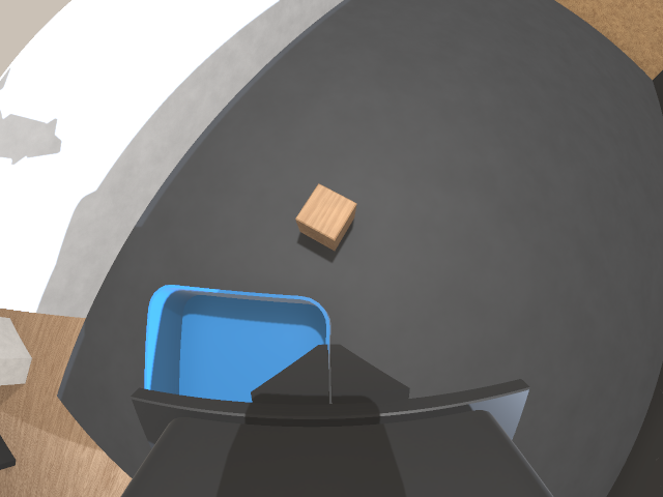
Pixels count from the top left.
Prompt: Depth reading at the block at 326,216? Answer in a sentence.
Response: It's 31.5 cm away.

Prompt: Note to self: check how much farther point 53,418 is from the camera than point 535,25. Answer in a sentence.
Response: Point 53,418 is farther by 57.3 cm.

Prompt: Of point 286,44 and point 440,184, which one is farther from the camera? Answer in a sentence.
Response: Point 286,44 is further.

